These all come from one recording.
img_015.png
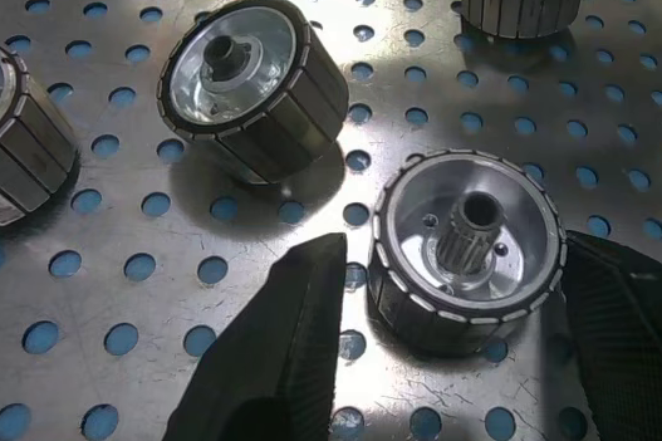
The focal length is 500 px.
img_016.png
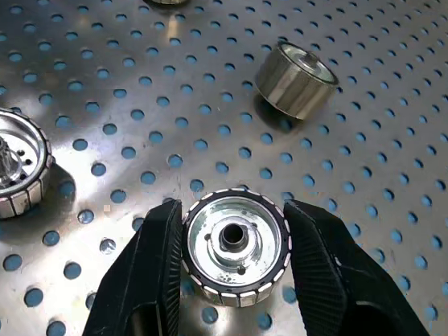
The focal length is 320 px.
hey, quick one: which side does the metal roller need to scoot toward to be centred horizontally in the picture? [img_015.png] left
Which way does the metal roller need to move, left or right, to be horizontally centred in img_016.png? left
